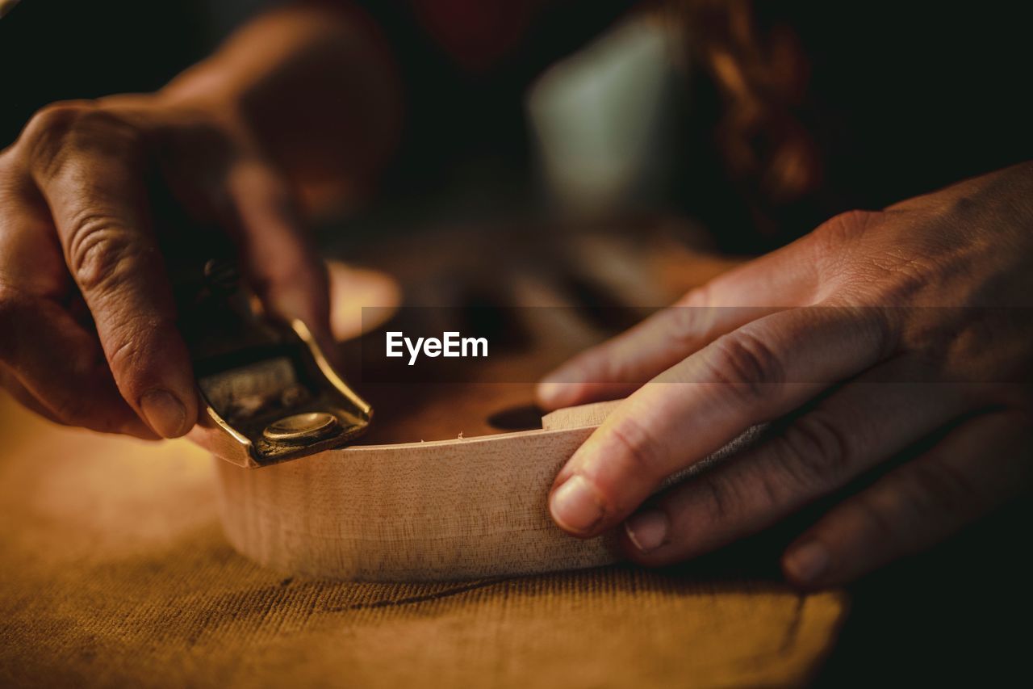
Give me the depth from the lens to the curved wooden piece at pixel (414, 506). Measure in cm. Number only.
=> 25.0
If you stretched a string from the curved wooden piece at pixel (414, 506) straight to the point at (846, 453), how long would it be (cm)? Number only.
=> 10.9
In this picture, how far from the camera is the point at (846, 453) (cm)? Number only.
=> 24.2
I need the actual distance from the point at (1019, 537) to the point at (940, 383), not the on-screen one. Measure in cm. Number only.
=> 4.2
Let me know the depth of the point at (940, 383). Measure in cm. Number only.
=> 24.8
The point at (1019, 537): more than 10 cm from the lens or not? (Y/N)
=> Y
